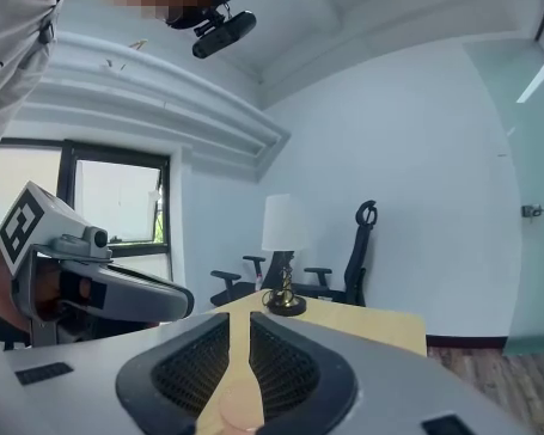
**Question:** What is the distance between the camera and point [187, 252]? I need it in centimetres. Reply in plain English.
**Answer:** Relative to the camera, point [187, 252] sits at a depth of 137.5 centimetres.

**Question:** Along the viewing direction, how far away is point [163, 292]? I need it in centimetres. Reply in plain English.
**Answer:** The estimated depth of point [163, 292] from the camera is 10.9 centimetres.

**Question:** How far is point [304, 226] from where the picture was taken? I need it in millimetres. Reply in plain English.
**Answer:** The camera sees point [304, 226] at a depth of 570 millimetres.

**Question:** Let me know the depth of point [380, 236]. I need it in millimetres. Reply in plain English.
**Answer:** In this image, the depth of point [380, 236] is roughly 1381 millimetres.

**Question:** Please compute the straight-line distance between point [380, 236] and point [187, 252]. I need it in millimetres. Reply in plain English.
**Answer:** Going straight from point [380, 236] to point [187, 252] covers 1580 millimetres.

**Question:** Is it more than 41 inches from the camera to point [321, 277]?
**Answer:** Yes.

